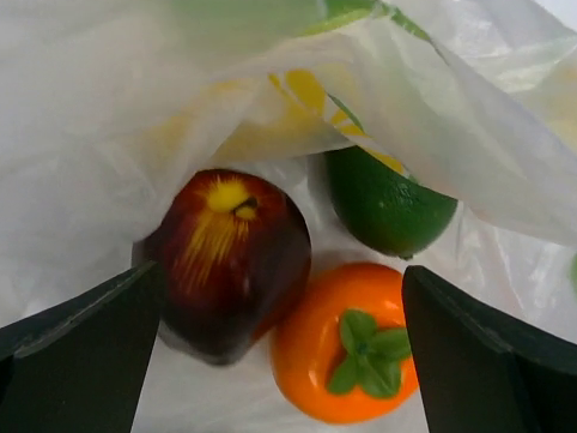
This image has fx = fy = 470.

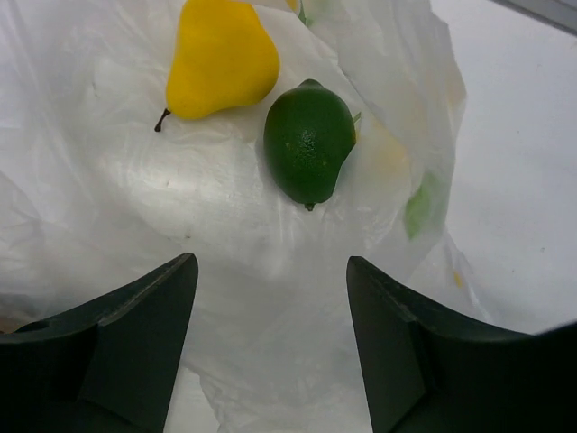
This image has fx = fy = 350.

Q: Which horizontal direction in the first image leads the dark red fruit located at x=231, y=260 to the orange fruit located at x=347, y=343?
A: right
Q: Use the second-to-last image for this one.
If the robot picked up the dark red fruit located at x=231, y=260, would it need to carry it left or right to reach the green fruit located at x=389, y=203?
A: right
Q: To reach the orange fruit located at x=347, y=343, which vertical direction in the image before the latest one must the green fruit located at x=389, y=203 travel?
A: down
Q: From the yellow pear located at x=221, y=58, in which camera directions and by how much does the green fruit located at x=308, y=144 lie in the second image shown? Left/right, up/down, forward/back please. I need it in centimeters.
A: right 5.6, down 5.2 and forward 0.9
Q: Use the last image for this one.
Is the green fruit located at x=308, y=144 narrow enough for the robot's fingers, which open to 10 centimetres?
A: Yes
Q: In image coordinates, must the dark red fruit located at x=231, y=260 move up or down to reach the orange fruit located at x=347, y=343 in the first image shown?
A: down
